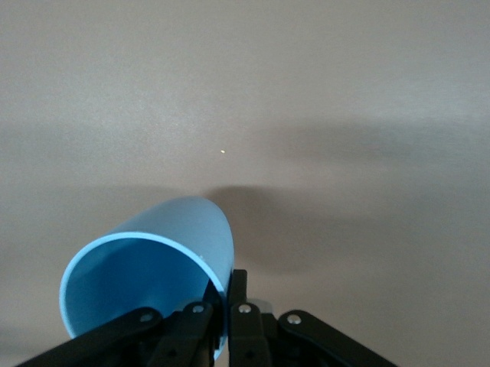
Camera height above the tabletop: 0.258 metres
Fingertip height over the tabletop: 0.109 metres
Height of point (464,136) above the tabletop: 0.000 metres
